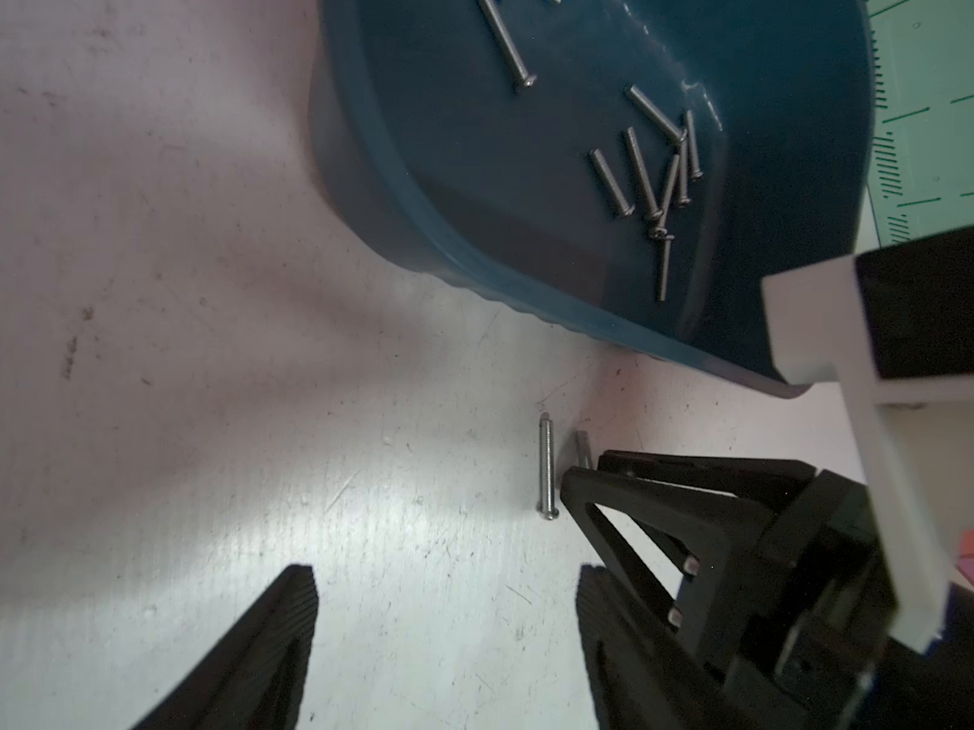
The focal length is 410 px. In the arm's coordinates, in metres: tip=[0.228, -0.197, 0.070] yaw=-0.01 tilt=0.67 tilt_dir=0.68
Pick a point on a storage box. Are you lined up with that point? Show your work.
Storage box: pixel (459, 157)
Spot straight below the gripper: (356, 501)
Offset right in the image ≈ 0.039 m
Offset up in the image ≈ 0.116 m
Image right, in the arm's axes = (cos(yaw), sin(yaw)) = (cos(-0.01), sin(-0.01)) = (1.000, -0.010)
Image up, in the arm's axes = (-sin(yaw), cos(yaw)) = (0.010, 1.000)
Move = offset right · image right + offset up · image up = 0.039 · (1.000, -0.010) + 0.116 · (0.010, 1.000) = (0.040, 0.116) m
New position = tip + move = (0.228, -0.197) + (0.040, 0.116) = (0.268, -0.081) m
Distance to move = √(0.040² + 0.116²) = 0.123 m
Lined up (within 0.02 m)? 0.123 ≥ 0.02, so no
